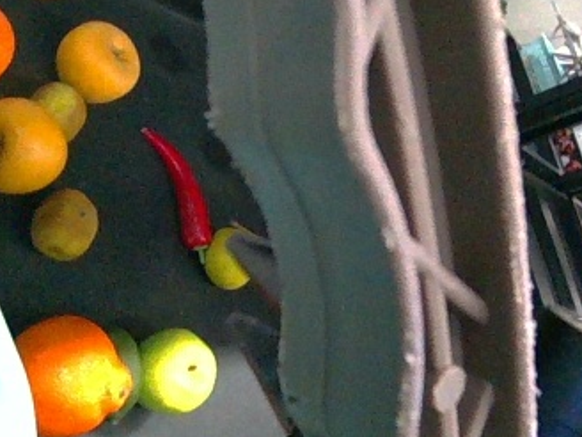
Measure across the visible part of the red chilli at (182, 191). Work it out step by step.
Actual span ~ 13.8 cm
Edge pixels: (163, 138), (204, 249)
Span in the image = sqrt((204 - 163)**2 + (249 - 138)**2) = 118 px
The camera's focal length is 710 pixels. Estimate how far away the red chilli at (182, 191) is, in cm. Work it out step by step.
Distance = focal length * actual span / span in the image = 710 * 13.8 / 118 = 83.0 cm
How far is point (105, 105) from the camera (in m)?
0.758
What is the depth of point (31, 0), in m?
0.715
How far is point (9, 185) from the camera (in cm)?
57.8
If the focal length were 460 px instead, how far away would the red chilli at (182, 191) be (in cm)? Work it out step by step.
Distance = focal length * actual span / span in the image = 460 * 13.8 / 118 = 53.8 cm
